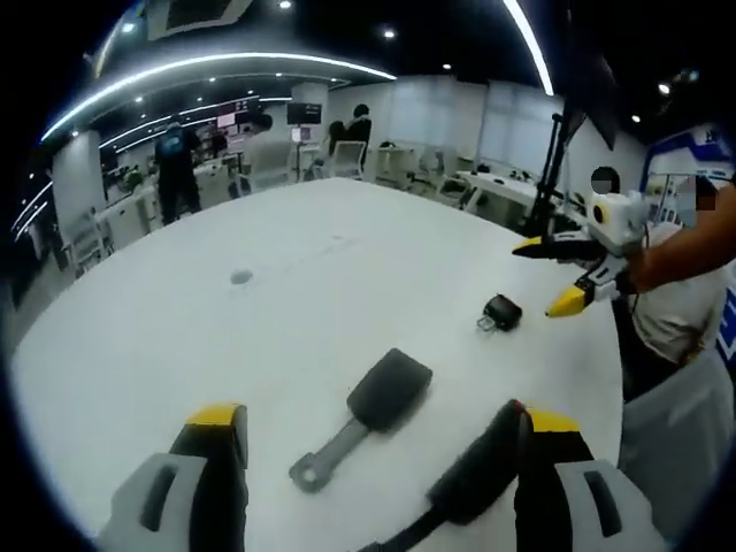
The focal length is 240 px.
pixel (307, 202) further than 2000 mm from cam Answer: nope
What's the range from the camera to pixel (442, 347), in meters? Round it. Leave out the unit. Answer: 0.28
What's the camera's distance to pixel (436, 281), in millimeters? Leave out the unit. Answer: 395
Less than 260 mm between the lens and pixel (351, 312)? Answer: nope
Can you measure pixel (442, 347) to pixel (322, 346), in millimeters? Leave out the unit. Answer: 141
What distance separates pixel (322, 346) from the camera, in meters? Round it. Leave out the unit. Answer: 0.27
